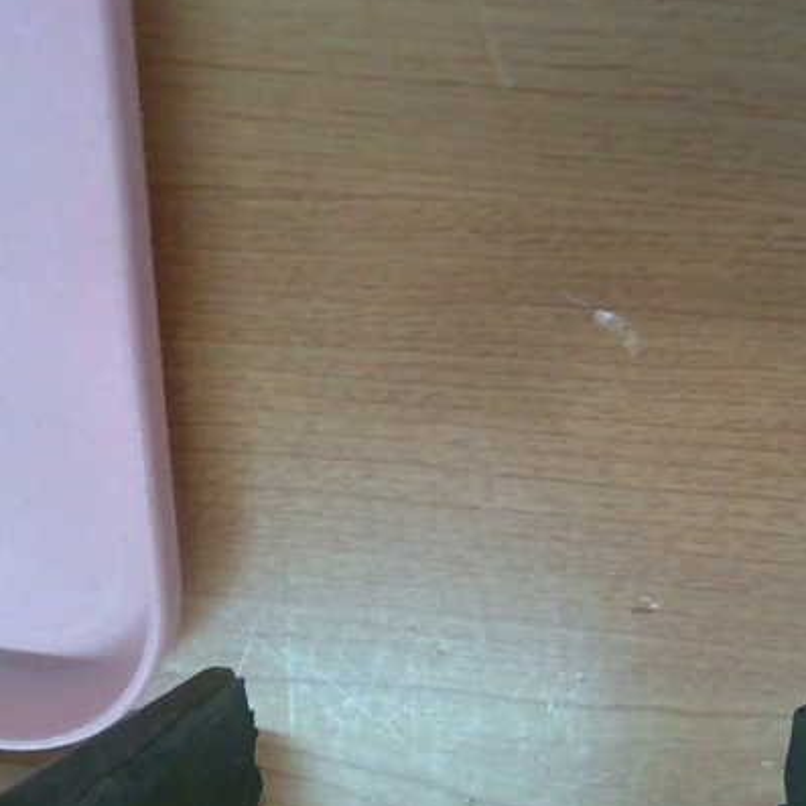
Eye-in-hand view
If we only count the gripper's forward direction, how far is the pink tray at (23, 585) from the fingertips? Reply in plain English. Measured along the approach axis, the fingertips are short of the pink tray at (23, 585) by 4.6 cm.
Does the pink tray at (23, 585) sit on the left-hand side of the gripper in this picture? (yes/no) Yes.
